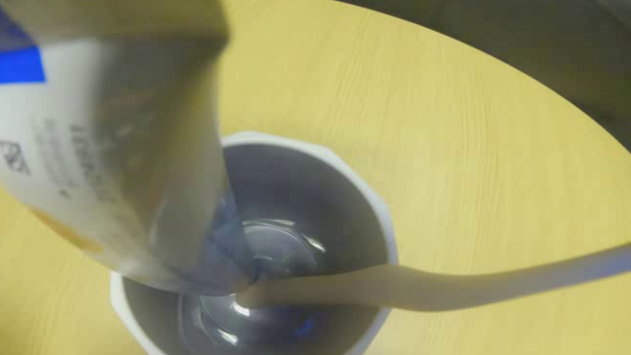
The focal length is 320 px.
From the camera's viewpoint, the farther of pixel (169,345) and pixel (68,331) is pixel (68,331).
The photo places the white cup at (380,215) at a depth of 3.9 inches.
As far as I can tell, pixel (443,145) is 8.9 inches from the camera.
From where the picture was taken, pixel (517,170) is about 9.1 inches away.
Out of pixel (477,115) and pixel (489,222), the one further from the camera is pixel (477,115).
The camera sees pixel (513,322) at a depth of 6.7 inches.
